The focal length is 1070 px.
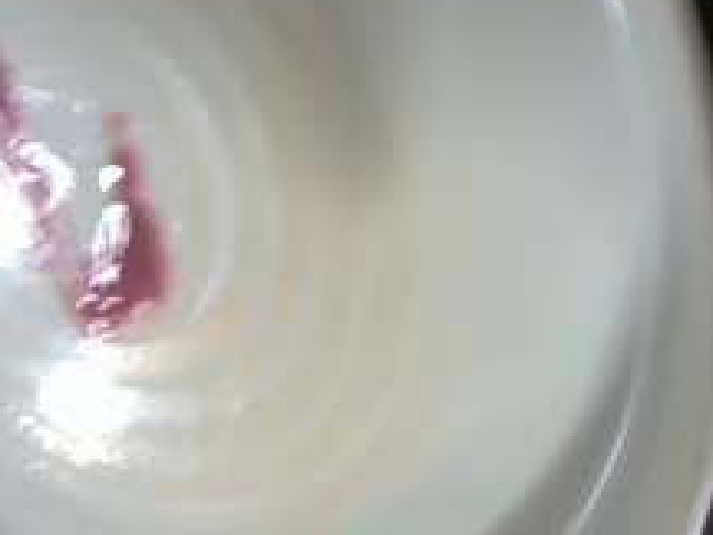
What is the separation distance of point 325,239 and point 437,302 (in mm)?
17

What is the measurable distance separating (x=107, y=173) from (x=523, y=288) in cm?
6.1

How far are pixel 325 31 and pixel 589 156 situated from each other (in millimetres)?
36

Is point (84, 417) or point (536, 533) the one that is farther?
point (84, 417)

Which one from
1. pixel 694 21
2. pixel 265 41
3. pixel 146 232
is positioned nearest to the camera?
pixel 694 21

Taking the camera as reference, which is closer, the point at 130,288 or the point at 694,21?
the point at 694,21

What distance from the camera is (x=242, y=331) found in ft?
0.515

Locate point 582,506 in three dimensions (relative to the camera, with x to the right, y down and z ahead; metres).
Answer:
(0.027, 0.029, 0.129)

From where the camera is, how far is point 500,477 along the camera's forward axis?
0.458 ft

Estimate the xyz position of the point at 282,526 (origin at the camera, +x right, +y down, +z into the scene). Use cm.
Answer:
(-1.0, 3.8, 16.6)

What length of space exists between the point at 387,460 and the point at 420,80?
54 mm

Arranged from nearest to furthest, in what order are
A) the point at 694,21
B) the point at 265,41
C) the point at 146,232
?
the point at 694,21 < the point at 265,41 < the point at 146,232

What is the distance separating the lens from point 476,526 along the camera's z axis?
14.3cm

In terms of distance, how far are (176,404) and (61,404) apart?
0.022m

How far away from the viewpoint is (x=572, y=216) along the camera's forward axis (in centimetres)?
12.0

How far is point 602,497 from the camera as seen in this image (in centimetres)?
12.6

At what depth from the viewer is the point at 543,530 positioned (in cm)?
13.5

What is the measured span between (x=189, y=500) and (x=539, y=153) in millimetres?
84

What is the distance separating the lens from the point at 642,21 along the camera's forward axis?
104 mm

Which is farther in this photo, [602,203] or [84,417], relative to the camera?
[84,417]

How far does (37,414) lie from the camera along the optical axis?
18.5cm

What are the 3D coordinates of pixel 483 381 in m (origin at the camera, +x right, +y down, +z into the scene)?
(0.016, 0.014, 0.137)

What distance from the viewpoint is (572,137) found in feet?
0.383
